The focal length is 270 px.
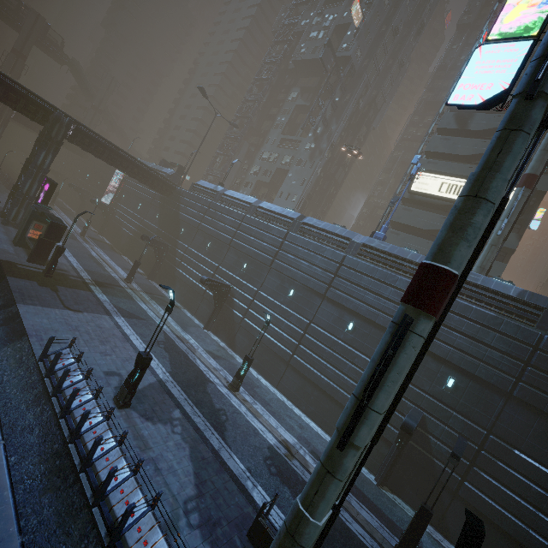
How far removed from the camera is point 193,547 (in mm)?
8094

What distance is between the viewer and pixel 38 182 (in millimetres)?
26781

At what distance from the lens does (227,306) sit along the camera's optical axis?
86.6 ft

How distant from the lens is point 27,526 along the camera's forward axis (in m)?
7.49

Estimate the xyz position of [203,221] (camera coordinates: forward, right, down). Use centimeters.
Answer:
(3164, -816, -608)

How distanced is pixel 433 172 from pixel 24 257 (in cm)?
3958

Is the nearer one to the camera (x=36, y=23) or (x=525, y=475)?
(x=525, y=475)

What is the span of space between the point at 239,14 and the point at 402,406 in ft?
296

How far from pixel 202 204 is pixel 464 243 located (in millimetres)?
30315

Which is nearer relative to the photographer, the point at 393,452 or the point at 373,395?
the point at 373,395

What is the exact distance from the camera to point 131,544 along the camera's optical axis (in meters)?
7.12

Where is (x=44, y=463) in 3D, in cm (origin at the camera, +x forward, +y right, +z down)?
(886, -743, 613)

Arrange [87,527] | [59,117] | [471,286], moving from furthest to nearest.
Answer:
[59,117]
[471,286]
[87,527]

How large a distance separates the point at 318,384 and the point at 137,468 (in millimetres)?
13752

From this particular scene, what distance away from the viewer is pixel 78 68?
196 ft

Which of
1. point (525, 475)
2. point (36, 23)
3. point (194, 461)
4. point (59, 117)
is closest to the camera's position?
point (194, 461)

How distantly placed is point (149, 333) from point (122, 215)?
30107mm

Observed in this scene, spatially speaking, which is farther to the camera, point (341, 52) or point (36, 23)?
point (36, 23)

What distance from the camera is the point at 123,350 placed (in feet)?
52.9

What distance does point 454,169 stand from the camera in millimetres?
29719

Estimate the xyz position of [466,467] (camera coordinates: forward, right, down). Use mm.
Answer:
(14586, 10233, 10324)

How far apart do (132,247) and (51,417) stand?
107 feet

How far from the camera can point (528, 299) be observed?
610 inches
